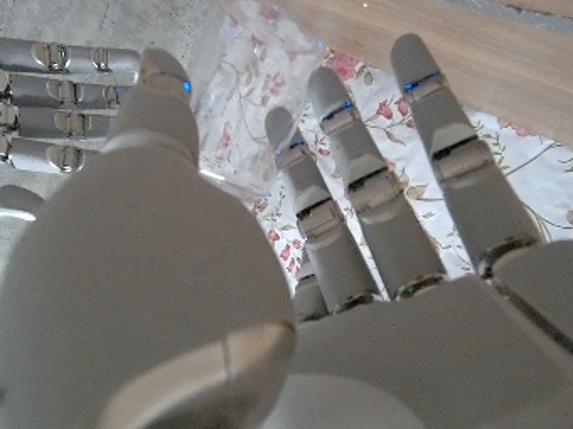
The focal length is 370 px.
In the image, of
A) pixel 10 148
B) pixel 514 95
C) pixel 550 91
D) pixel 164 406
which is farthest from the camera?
pixel 514 95

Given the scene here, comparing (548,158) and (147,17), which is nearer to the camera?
(548,158)

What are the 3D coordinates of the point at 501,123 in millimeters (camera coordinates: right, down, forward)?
(261, -102, 462)

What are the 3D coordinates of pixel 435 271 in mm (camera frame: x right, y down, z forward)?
(40, 14, 102)

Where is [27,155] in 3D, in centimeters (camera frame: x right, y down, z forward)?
(-17.3, -3.6, 24.8)

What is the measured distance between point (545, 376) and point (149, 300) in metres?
0.06

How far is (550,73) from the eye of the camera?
0.27 metres

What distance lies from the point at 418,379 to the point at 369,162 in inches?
3.12

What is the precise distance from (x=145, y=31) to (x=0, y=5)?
0.829 ft

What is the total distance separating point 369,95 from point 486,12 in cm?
33.8

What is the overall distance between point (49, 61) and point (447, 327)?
0.29 metres

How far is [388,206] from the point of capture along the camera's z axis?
0.12 m

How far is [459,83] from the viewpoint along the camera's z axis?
1.346 feet

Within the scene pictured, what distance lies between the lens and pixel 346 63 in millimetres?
611

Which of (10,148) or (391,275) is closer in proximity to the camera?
(391,275)

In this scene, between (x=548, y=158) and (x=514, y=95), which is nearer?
(x=514, y=95)

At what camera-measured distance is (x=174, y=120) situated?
8.6cm

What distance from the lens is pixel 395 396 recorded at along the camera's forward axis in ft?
0.18

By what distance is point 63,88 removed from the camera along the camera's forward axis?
265mm

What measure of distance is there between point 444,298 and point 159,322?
4.7cm

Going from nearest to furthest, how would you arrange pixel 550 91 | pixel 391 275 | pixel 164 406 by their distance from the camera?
pixel 164 406 < pixel 391 275 < pixel 550 91

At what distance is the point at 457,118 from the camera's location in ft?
0.38

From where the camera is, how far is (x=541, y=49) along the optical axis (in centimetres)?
24.9
